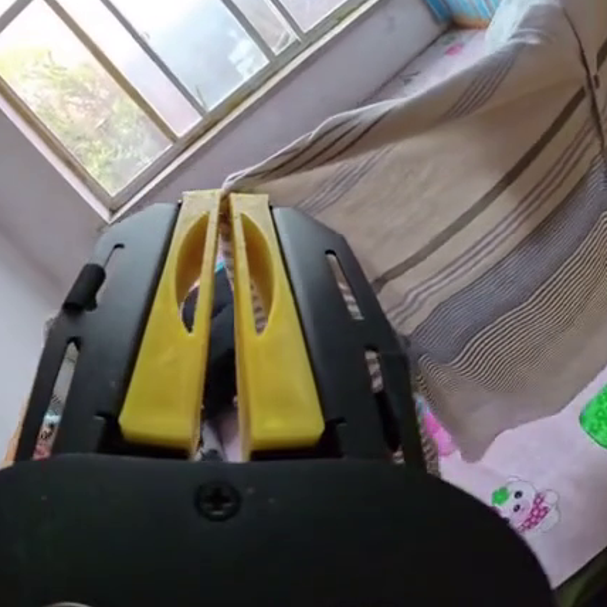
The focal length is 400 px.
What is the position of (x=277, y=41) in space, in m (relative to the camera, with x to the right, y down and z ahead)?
(-0.120, -1.933, 2.548)

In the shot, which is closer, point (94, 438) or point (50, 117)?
point (94, 438)

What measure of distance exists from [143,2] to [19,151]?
1.432 meters

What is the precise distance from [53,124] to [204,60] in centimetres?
125.8

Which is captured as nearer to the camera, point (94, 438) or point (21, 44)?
point (94, 438)

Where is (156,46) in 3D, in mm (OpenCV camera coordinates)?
(-987, -1798, 2255)

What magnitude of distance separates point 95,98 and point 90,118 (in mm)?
159

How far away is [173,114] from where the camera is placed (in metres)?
2.588

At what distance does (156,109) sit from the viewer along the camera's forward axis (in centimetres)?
252.2

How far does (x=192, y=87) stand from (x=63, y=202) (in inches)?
52.02

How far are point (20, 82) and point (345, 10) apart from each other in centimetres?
259.2

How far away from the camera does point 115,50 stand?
2.164 metres

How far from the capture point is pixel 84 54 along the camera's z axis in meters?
2.096

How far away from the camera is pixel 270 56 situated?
2569 mm

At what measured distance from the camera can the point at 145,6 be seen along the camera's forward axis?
2.061m

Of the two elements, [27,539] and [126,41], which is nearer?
[27,539]

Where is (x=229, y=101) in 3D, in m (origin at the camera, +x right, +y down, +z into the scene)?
(-0.510, -1.471, 2.617)

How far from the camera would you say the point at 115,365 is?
7.1 cm

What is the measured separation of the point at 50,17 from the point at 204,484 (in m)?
3.139

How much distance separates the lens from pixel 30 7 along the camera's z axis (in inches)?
68.80

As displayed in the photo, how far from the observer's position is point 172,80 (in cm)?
241.9
